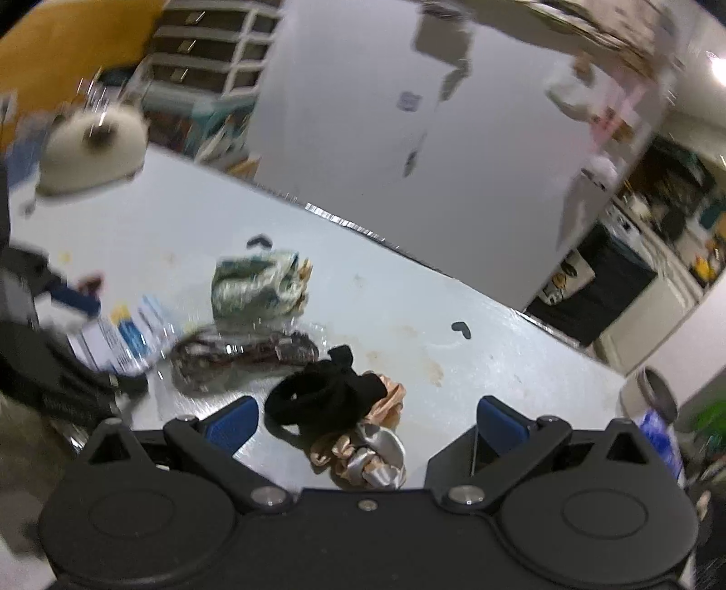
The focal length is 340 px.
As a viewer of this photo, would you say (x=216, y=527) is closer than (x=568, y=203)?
Yes

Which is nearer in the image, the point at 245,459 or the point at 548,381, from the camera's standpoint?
the point at 245,459

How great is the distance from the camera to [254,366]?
0.244 m

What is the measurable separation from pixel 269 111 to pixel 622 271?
1.359m

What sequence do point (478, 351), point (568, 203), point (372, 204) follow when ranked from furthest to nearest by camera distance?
point (372, 204) → point (568, 203) → point (478, 351)

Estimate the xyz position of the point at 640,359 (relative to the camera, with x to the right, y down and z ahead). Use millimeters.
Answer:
(1614, 264, 1531)

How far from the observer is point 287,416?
0.754 ft

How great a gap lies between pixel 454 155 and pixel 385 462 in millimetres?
924

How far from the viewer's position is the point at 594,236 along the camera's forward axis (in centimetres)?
96.6

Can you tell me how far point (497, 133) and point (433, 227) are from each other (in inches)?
14.58

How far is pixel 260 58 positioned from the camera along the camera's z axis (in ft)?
2.520

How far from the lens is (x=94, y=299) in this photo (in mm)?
200

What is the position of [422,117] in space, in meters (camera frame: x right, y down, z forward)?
(0.151, -0.576, 0.852)

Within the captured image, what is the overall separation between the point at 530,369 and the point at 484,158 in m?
0.727

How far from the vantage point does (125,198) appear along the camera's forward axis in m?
0.338

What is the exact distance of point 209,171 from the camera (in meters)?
0.445

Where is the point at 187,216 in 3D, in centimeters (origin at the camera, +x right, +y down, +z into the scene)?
(-22.6, -12.2, 35.9)

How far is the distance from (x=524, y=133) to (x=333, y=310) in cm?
83.5

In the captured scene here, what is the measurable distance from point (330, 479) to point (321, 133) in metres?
1.014

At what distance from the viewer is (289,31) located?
74.0cm

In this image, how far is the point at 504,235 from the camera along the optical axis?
1007 millimetres

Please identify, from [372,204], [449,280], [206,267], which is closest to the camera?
[206,267]

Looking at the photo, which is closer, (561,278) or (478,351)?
(478,351)
